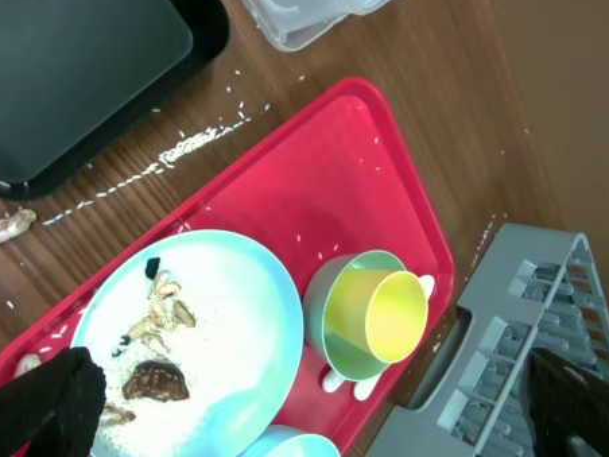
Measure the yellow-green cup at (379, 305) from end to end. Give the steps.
Actual span ≈ 6.7 cm
Endpoints: (359, 347), (397, 271)
Span in the image = √((397 - 359)² + (347 - 271)²) = 85 px
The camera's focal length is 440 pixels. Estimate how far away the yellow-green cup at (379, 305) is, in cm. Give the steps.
Depth = focal length × actual span / span in the image = 440 × 6.7 / 85 = 34.7 cm
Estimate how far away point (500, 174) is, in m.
0.618
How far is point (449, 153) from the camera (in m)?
0.539
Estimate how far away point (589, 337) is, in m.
0.696
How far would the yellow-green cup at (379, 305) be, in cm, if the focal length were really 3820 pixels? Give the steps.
Depth = focal length × actual span / span in the image = 3820 × 6.7 / 85 = 301.1 cm
